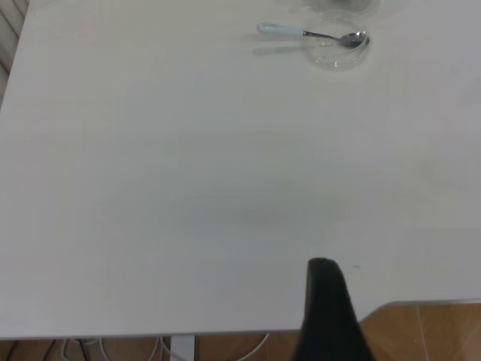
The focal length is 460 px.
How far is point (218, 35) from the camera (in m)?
0.610
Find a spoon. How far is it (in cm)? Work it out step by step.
Location: (351, 40)
Endpoints: (259, 31), (363, 40)
Size in pixels = √((363 − 259)² + (40 − 31)²) = 104 px
Actual size ≈ 13.4 cm
Distance = focal length × actual size ÷ size in pixels = 460 × 13.4 ÷ 104 = 59.3 cm
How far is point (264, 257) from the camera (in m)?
0.479
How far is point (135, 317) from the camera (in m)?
0.458
